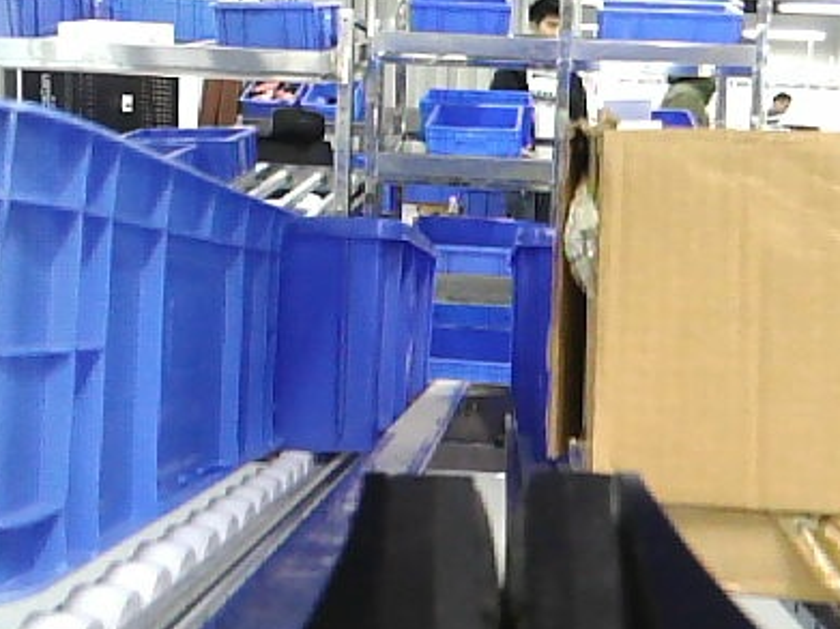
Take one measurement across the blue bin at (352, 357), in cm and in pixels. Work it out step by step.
Actual span ≈ 16.5 cm
Edge pixels: (349, 449), (358, 219)
Span in the image = sqrt((358 - 349)^2 + (449 - 219)^2) = 230 px
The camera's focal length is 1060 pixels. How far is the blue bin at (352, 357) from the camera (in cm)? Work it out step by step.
Depth = focal length * actual span / span in the image = 1060 * 16.5 / 230 = 76.0 cm
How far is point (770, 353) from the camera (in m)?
0.427
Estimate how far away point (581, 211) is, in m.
0.446
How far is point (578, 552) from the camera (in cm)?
9.8
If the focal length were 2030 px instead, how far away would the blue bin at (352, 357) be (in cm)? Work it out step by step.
Depth = focal length * actual span / span in the image = 2030 * 16.5 / 230 = 145.6 cm
